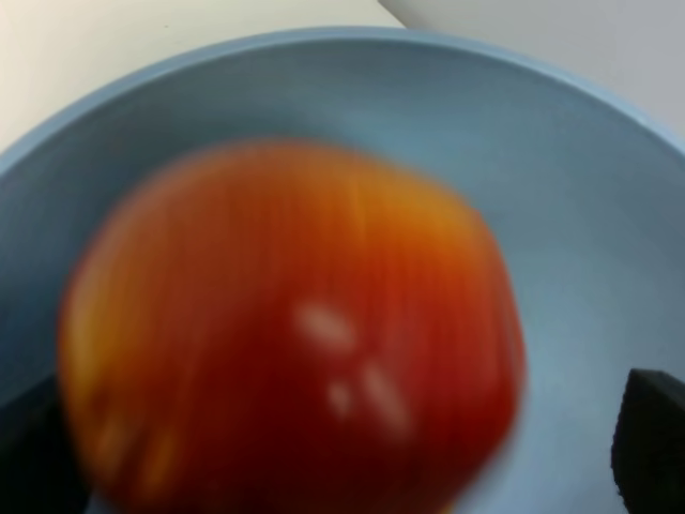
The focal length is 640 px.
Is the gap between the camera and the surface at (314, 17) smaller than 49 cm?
yep

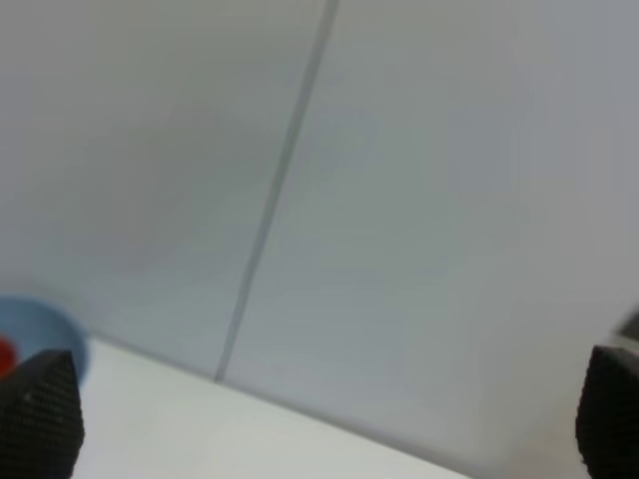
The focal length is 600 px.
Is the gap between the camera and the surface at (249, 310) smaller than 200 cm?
yep

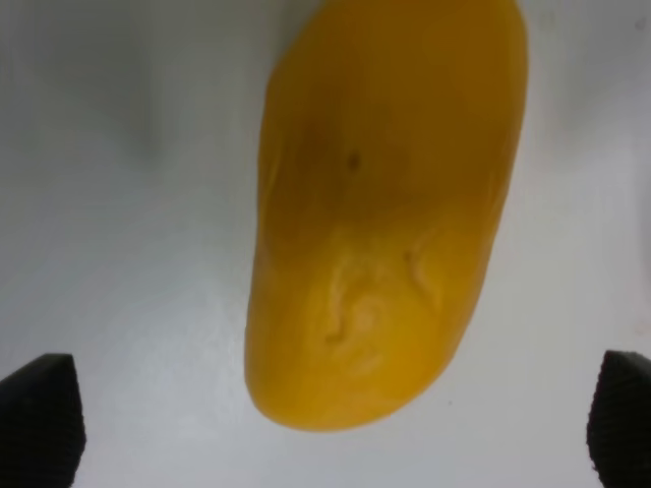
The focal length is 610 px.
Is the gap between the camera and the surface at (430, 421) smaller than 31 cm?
yep

